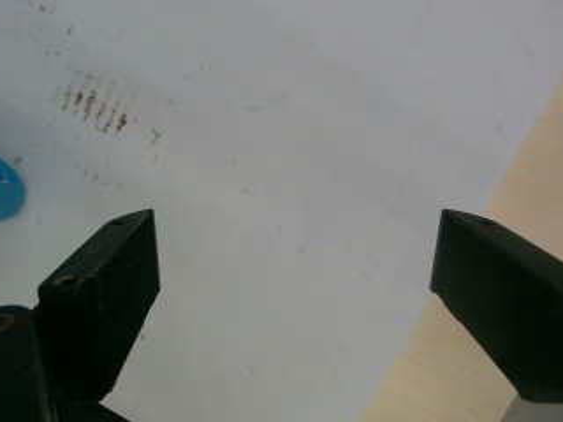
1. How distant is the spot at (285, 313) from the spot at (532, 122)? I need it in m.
0.264 m.
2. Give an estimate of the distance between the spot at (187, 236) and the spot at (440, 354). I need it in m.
0.252 m.
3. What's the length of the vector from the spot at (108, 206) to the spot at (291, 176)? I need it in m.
0.165 m.
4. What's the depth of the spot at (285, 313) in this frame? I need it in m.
0.336 m.
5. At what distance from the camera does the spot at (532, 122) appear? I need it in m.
0.331 m.
